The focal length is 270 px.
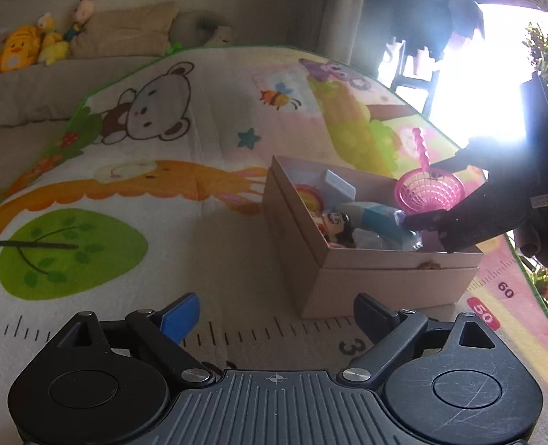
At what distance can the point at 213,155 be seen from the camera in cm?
50.2

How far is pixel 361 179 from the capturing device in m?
0.37

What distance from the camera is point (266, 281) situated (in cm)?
23.3

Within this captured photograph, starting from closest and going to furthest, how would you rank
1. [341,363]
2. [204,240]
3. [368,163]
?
[341,363], [204,240], [368,163]

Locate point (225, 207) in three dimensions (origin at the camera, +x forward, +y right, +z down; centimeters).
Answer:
(32.8, -5.8, -1.8)

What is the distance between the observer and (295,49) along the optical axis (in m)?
0.59

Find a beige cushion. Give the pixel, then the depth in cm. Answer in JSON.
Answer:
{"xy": [128, 29], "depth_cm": 82.7}

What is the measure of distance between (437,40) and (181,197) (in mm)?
2026

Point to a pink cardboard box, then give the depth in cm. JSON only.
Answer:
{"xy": [384, 277], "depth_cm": 19.5}

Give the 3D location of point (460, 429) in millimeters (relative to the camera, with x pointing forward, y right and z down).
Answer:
(33, 38, 42)

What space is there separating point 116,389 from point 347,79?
25.28 inches

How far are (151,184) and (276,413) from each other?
34.6 cm

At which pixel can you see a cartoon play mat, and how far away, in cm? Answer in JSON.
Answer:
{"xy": [146, 208], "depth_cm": 28.7}

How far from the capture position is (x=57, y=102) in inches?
31.77

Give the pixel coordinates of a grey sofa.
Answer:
[37,87]

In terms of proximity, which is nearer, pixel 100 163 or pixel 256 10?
pixel 100 163

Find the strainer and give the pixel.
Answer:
[429,191]

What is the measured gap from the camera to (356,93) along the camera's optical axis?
52.7 centimetres

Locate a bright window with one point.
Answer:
[475,80]

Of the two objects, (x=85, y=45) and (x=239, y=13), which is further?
(x=239, y=13)

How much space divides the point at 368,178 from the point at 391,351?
33.6cm

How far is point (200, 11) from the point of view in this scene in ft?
3.09

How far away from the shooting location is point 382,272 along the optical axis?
191mm
